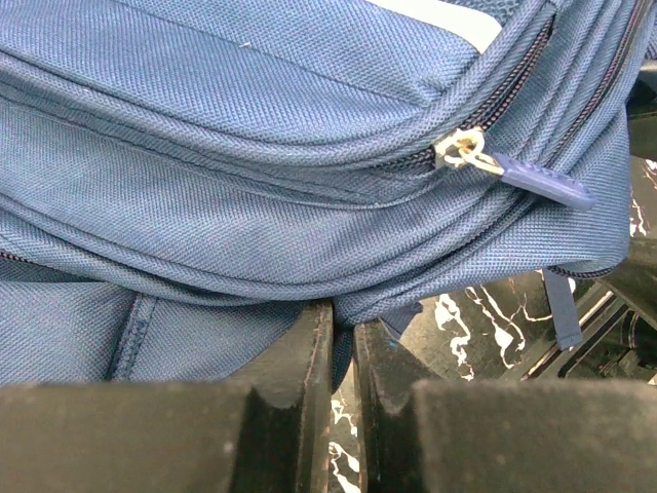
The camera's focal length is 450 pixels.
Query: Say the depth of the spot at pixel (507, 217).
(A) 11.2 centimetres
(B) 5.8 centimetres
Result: A
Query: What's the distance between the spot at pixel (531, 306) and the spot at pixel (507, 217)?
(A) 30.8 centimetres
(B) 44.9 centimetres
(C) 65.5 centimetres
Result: A
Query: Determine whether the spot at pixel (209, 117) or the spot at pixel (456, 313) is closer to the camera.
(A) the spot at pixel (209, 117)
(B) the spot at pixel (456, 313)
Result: A
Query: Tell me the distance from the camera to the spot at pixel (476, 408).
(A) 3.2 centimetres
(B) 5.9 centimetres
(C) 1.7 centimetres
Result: A
